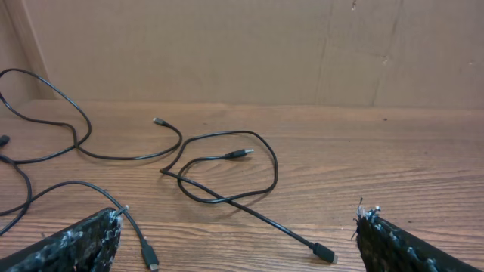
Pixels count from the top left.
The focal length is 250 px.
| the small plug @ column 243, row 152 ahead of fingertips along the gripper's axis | 0.29 m |
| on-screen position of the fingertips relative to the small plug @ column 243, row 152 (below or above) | below |
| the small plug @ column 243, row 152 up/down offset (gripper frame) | 0.14 m down |
